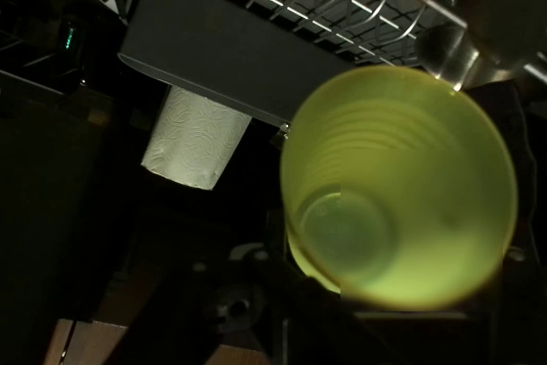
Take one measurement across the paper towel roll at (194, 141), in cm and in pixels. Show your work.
True size ≈ 13.1 cm
Edge pixels: (155, 125), (231, 156)
Size in pixels = √((231 - 155)² + (156 - 125)²) = 82 px
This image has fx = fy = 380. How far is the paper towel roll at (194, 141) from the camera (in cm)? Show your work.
Distance = focal length · true size / size in pixels = 380 · 13.1 / 82 = 60.7 cm
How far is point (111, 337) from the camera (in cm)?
55.2
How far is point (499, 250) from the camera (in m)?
0.126
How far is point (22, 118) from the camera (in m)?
1.285
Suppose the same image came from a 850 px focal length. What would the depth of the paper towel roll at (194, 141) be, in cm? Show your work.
Distance = focal length · true size / size in pixels = 850 · 13.1 / 82 = 135.8 cm
